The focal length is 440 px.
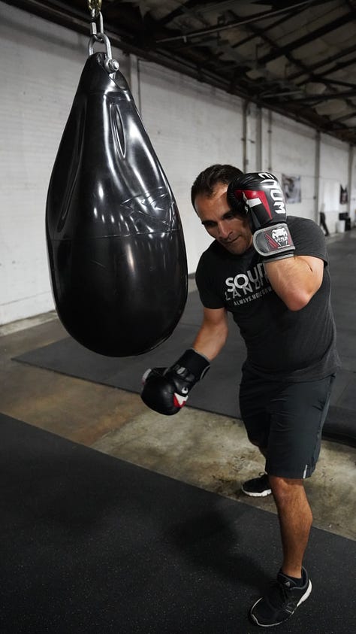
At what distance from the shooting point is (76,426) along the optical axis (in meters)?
2.64

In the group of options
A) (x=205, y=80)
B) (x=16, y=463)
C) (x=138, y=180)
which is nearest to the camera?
(x=138, y=180)

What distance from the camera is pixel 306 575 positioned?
1.42 meters

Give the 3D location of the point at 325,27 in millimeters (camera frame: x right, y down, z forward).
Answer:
(2006, -3930, 6000)

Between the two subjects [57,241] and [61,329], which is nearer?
[57,241]

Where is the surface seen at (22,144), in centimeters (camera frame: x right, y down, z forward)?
(-163, -181, 465)

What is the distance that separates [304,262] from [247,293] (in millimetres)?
260

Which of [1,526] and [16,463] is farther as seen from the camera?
[16,463]

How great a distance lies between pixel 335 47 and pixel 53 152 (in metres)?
4.60

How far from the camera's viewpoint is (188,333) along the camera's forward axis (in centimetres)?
434

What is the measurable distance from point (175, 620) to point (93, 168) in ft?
4.43

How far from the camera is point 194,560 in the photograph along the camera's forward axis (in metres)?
1.61

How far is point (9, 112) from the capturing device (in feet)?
14.6

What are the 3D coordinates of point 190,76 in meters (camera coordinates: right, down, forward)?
(0.19, -3.70, 6.80)

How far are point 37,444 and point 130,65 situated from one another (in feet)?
17.2

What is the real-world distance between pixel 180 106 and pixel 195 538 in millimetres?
6625

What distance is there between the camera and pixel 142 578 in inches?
60.5

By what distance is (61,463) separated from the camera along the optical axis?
2256 millimetres

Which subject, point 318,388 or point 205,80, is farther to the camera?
point 205,80

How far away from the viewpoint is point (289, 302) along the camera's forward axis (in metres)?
1.20

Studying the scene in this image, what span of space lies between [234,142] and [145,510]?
7886mm

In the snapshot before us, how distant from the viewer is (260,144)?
30.5 ft

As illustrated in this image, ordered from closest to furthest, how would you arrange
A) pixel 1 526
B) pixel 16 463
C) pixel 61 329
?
pixel 1 526, pixel 16 463, pixel 61 329
